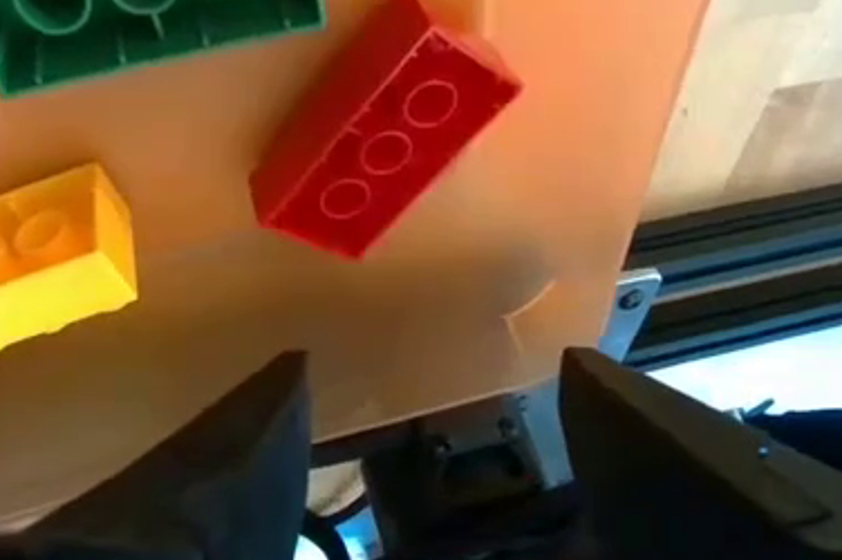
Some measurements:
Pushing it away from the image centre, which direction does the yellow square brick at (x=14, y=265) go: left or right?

Left.

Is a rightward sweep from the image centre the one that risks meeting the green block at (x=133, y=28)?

No.

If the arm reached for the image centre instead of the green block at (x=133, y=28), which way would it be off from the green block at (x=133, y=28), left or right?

Right.

